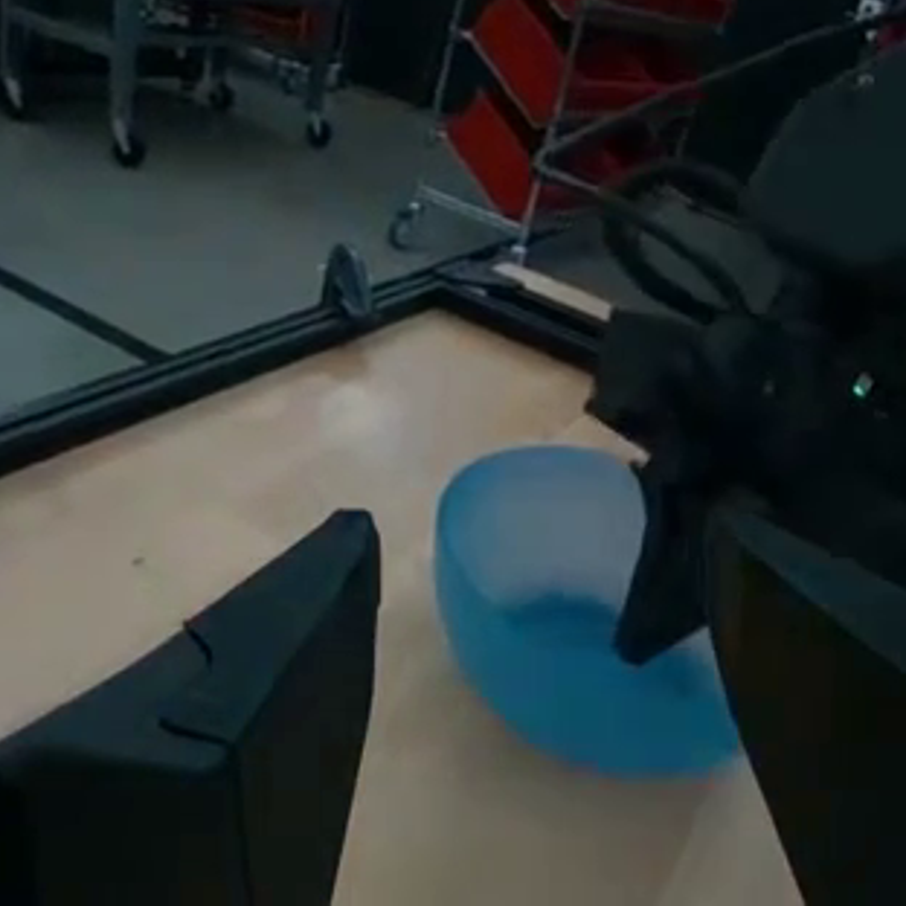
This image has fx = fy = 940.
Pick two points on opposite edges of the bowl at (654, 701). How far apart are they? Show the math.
True size ~ 14.5 cm
Edge pixels: (494, 457), (641, 776)
Size in the image = sqrt((641 - 494)**2 + (776 - 457)**2) = 351 px
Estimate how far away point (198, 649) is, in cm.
7.0
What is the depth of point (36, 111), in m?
3.697
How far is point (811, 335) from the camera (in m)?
0.346
